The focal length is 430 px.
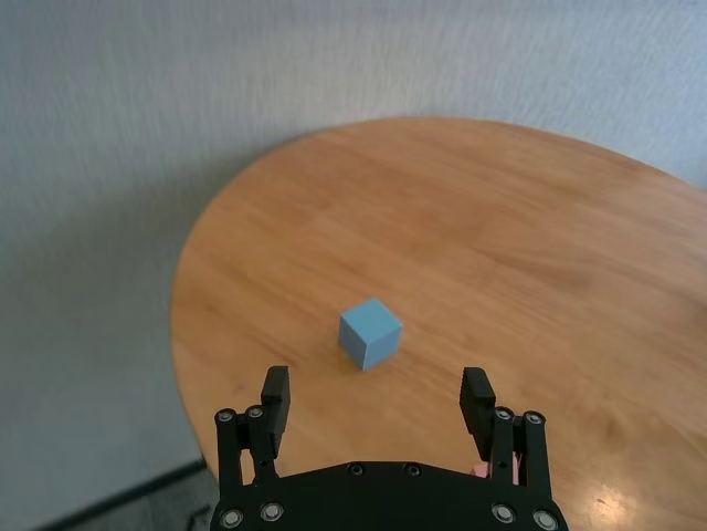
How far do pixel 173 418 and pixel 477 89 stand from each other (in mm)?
765

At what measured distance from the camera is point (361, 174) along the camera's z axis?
0.476 meters

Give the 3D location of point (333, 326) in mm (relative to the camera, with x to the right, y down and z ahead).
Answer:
(-11, 42, 321)

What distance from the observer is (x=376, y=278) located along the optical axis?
361 mm

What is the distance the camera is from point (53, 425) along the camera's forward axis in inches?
26.29

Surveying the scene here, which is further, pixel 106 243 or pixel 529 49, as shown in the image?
pixel 529 49

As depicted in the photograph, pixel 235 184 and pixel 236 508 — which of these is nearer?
pixel 236 508

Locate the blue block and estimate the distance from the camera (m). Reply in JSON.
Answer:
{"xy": [369, 334], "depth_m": 0.279}

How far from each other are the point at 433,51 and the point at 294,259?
359 mm

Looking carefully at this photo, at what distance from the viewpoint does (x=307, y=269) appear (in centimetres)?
36.3

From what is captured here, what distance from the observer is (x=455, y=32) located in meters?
0.548

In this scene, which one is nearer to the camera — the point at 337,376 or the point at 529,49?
the point at 337,376

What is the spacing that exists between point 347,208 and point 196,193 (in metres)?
0.211

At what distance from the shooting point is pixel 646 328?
13.44 inches

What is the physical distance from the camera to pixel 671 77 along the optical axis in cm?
83.2

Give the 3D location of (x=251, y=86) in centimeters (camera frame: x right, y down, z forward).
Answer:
(-10.7, -20.1, 47.4)

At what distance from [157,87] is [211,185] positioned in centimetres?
12.8

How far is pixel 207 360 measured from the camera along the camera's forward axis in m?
0.292
